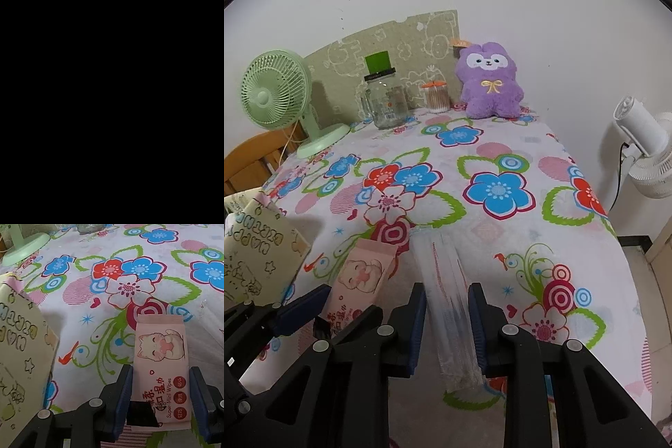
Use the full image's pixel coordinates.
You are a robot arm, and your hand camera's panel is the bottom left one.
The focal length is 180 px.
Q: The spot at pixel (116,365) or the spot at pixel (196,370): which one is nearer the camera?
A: the spot at pixel (196,370)
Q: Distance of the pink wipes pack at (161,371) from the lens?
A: 11.8 cm
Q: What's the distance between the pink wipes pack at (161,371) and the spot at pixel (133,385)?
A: 2.2 cm
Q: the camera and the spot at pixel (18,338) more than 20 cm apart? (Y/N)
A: N
